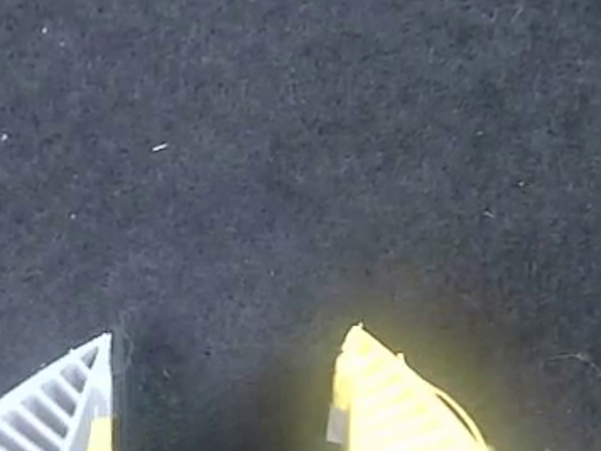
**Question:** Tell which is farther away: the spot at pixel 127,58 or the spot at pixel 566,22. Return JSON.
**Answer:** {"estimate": "spot at pixel 566,22"}

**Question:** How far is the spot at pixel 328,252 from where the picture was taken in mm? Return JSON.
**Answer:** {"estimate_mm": 144}

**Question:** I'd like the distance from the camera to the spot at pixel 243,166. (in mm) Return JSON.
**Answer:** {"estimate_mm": 137}

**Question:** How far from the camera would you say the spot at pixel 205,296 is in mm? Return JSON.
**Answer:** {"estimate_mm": 139}

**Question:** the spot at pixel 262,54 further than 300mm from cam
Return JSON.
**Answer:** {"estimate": false}

